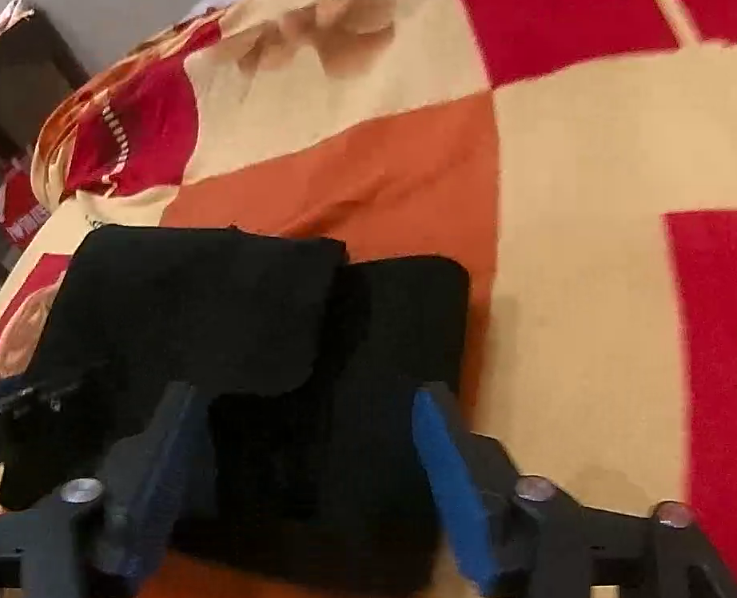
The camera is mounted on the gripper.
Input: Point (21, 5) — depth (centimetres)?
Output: Roughly 121.6 centimetres.
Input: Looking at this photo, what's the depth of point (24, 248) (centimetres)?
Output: It's about 151.3 centimetres away.
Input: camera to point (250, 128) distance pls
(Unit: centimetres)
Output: About 35.6 centimetres.
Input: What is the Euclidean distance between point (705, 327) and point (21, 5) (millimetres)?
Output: ~2029 millimetres
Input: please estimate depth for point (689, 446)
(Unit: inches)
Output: It's about 5.4 inches away.
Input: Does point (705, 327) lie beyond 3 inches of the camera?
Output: Yes.
